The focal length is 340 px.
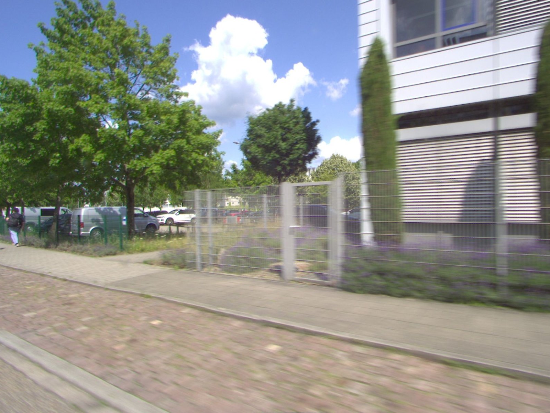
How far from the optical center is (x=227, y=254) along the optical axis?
8329mm

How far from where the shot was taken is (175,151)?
1374 centimetres

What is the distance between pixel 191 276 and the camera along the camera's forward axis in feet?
24.6

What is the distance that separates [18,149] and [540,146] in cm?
1498

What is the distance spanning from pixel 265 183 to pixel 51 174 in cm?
1823

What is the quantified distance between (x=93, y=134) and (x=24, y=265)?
297 inches

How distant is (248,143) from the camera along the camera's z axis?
1518 cm

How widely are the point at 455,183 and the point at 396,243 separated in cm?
262

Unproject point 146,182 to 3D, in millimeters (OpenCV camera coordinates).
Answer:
(-7354, -1289, 19901)

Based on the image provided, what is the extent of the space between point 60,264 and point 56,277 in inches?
79.2

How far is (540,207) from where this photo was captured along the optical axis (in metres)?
5.37

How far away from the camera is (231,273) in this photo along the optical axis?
7.72m

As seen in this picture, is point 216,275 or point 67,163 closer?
point 216,275

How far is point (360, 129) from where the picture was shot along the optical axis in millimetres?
6067

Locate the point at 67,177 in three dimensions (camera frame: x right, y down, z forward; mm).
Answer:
(-9326, -1243, 15803)

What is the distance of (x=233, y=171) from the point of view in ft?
97.0

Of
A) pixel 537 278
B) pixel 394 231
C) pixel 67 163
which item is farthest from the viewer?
pixel 67 163

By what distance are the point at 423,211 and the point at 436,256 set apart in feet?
8.79

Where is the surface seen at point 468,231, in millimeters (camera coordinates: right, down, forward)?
(4320, 534, 7282)

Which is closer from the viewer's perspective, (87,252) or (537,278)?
(537,278)

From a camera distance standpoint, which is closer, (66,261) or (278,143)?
(66,261)

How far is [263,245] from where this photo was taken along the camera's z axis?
366 inches

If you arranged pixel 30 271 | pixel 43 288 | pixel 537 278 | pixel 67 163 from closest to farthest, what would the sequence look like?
1. pixel 537 278
2. pixel 43 288
3. pixel 30 271
4. pixel 67 163
